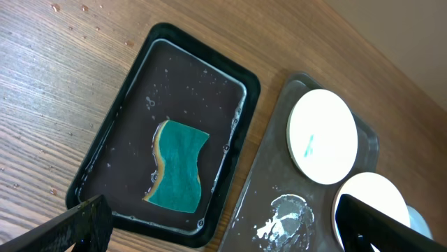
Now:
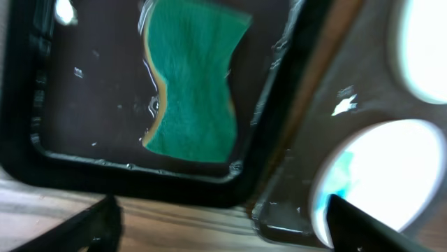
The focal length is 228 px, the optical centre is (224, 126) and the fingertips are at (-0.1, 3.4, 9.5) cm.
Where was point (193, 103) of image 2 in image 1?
[178, 174]
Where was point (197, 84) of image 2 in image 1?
[181, 164]
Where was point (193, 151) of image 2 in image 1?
[176, 204]
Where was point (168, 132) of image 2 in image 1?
[162, 190]
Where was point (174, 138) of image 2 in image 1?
[165, 194]
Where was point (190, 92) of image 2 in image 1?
[177, 168]
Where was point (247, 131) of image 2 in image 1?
[207, 198]
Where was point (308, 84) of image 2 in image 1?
[243, 169]
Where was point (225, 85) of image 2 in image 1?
[196, 165]
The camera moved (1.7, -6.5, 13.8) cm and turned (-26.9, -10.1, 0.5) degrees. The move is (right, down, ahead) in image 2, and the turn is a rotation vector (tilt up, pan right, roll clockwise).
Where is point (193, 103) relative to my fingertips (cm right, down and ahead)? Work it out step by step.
Same point in image 1: (178, 174)
Lens distortion: small
With the camera's turn undone = (178, 174) rotated by (26.9, 10.1, -0.5) degrees = (219, 65)
Parallax in y = 65 - 103 = -38 px
Pixels from centre = 65 - 126 = -61 px
Depth = (focal length * move down - pixels from centre * move ahead) / parallax = (228 * (-6.5) - (-61) * 13.8) / (-38) = (-1482 - (-841.8)) / (-38) = -640.2 / (-38) = 16.8 cm
Right of the camera = (x - centre x) * depth / focal length = (193 - 224) * 16.8 / 228 = -2.3 cm
Down from the camera = (y - centre y) * depth / focal length = (103 - 126) * 16.8 / 228 = -1.7 cm
From the fingertips = (right, down, depth) - fingertips = (-2.3, -1.7, 16.8) - (-0.1, 3.4, 9.5) = (-2.2, -5.1, 7.3) cm
Is that point where the fingertips would close? no
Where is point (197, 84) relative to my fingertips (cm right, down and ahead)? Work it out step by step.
Same point in image 1: (181, 164)
Lens distortion: small
With the camera's turn undone = (181, 164) rotated by (26.9, 10.1, -0.5) degrees = (222, 55)
Parallax in y = 55 - 84 = -29 px
Pixels from centre = 55 - 126 = -71 px
Depth = (focal length * move down - pixels from centre * move ahead) / parallax = (228 * (-6.5) - (-71) * 13.8) / (-29) = (-1482 - (-979.8)) / (-29) = -502.2 / (-29) = 17.3 cm
Right of the camera = (x - centre x) * depth / focal length = (197 - 224) * 17.3 / 228 = -2.0 cm
Down from the camera = (y - centre y) * depth / focal length = (84 - 126) * 17.3 / 228 = -3.2 cm
From the fingertips = (right, down, depth) - fingertips = (-2.0, -3.2, 17.3) - (-0.1, 3.4, 9.5) = (-1.9, -6.6, 7.8) cm
Is that point where the fingertips would close? no
